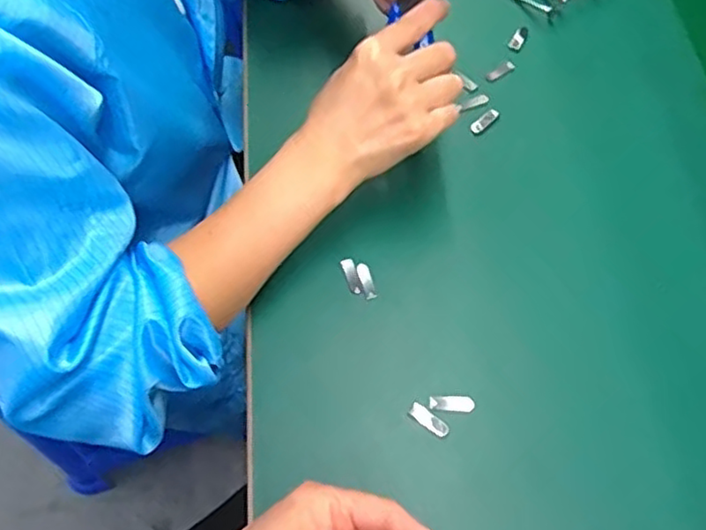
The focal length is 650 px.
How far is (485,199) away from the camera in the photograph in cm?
50.8

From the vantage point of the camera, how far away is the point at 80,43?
1.128ft

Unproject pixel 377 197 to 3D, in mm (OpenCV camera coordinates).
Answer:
(19, -52, 497)

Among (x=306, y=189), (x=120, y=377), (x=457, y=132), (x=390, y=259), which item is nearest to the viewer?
(x=120, y=377)

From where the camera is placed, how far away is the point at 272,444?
0.415 m

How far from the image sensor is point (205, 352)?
1.320 feet

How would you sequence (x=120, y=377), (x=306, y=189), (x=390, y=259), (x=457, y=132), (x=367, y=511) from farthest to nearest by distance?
(x=457, y=132), (x=390, y=259), (x=306, y=189), (x=120, y=377), (x=367, y=511)

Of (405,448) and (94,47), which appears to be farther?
(405,448)

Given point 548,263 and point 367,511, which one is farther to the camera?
point 548,263

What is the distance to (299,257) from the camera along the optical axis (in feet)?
1.533

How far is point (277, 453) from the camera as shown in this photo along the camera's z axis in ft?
1.350

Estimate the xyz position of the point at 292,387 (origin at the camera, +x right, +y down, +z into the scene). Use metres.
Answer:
(-0.040, 0.081, 0.434)

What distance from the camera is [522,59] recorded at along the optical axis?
56.7 cm

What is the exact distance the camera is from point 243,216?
1.384ft

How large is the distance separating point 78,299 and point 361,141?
195mm

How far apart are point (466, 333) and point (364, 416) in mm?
92

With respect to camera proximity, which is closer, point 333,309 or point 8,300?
point 8,300

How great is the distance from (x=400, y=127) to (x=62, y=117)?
19.8 centimetres

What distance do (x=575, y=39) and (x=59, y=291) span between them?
472 mm

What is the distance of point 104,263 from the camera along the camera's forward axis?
37.2 centimetres

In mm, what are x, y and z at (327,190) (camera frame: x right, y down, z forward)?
(-17, -49, 431)

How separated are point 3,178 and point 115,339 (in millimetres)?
111

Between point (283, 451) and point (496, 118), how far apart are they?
0.314 meters
